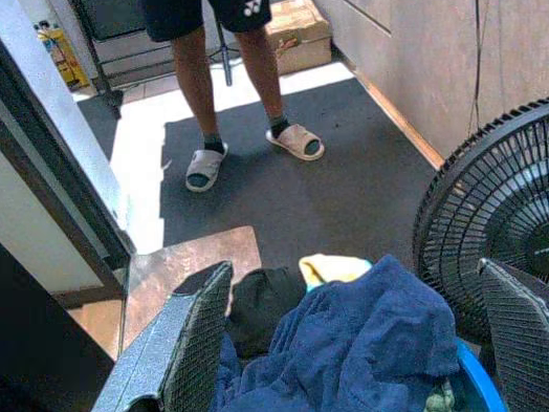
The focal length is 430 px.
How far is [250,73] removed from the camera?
1.397 metres

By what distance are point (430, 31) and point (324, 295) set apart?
39.40 inches

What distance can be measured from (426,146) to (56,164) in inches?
40.90

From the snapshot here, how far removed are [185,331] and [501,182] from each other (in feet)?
1.525

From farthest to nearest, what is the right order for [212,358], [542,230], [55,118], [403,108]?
[403,108] → [55,118] → [542,230] → [212,358]

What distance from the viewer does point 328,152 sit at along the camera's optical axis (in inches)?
57.61

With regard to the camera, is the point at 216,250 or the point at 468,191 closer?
the point at 468,191

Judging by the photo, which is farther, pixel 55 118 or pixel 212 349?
pixel 55 118

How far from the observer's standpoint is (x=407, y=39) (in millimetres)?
1280

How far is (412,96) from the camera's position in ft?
4.429

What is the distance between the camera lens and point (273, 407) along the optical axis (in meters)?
0.356

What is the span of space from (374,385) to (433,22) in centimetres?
106.6

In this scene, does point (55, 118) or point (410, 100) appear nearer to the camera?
point (55, 118)

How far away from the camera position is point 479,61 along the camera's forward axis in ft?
3.178

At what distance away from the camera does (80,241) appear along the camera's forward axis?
1039 millimetres

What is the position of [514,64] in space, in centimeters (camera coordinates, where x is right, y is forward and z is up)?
(48.9, 85.3, 28.8)

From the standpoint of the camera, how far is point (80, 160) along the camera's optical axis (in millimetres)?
1104

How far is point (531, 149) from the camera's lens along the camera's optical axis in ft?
1.452

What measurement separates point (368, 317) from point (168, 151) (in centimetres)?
139.8

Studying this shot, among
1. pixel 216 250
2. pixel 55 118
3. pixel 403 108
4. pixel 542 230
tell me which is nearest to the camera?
pixel 542 230

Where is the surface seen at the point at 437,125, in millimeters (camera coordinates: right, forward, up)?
(481, 1245, 237)

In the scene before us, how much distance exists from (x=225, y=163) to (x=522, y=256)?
1159mm

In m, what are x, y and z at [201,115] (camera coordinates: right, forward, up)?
(-0.235, 1.422, 0.291)
